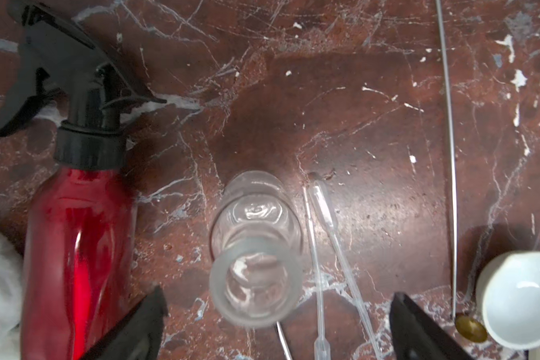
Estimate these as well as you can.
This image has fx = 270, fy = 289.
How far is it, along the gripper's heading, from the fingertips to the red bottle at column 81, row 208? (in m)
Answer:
0.047
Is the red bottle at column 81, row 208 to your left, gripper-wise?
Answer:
yep
